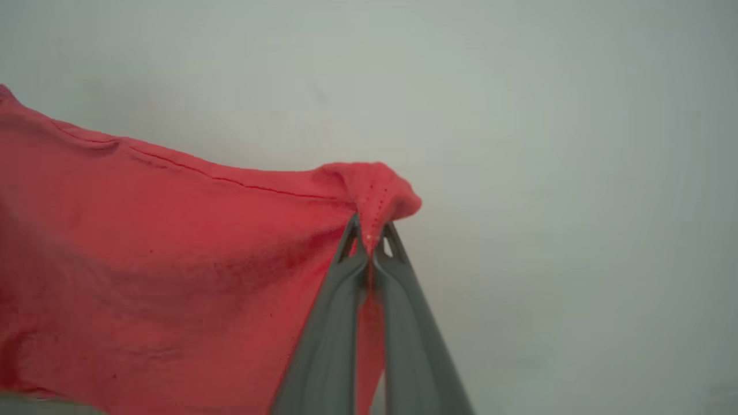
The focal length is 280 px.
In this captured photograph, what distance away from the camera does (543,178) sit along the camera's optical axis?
0.206m

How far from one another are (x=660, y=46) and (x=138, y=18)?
1.354 feet

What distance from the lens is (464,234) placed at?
0.242 m

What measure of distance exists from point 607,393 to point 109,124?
1.998 ft

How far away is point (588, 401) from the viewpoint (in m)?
0.274

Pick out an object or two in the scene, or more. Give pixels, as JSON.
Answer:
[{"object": "garment", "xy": [173, 259]}]

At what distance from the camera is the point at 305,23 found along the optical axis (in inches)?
8.37

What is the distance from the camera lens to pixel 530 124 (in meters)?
0.195

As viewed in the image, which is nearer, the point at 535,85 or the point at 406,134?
the point at 535,85

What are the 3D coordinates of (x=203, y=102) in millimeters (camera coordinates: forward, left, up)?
(267, 156, 98)

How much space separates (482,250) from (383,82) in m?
0.163

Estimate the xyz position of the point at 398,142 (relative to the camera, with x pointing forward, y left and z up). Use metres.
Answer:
(0.228, -0.026, 0.050)

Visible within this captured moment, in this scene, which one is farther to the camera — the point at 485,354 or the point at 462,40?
the point at 485,354

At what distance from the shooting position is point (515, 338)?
0.886 feet

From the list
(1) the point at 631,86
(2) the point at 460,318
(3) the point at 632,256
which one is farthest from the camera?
(2) the point at 460,318

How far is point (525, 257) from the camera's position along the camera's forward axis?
0.234 m

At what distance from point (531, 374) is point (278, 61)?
38.5cm

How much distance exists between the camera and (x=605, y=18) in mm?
163
